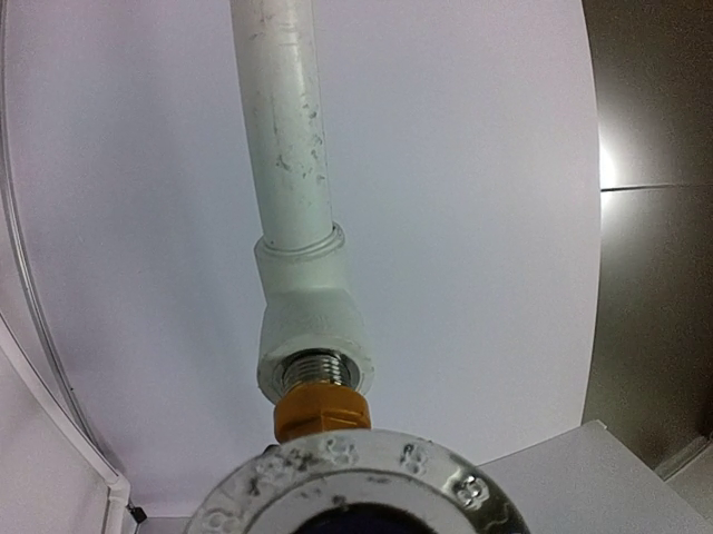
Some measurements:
Estimate how far from the lens point <640, 87> is.
(1) 0.568 meters
(2) 0.190 meters
(3) 0.981 meters
(4) 0.328 meters
=> 1
Could you work out the distance between point <640, 87> and point <227, 328>?
(1) 0.889 meters
(2) 1.614 meters
=> 1
I need the actual distance from point <286, 353> to point <144, 197>, not the on-screen one.
(1) 0.264 meters
(2) 0.103 meters
(3) 0.165 meters
(4) 0.424 meters
=> 4
In this picture, how far from the camera is point <389, 415>?
(1) 0.889 meters
(2) 0.590 meters
=> 2
